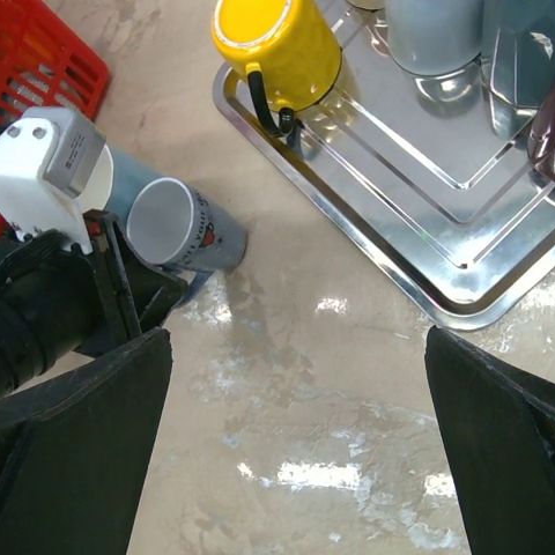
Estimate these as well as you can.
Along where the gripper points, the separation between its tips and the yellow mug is 0.275 m.
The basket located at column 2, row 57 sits 0.430 m from the gripper's fingertips.
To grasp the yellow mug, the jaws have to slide left.
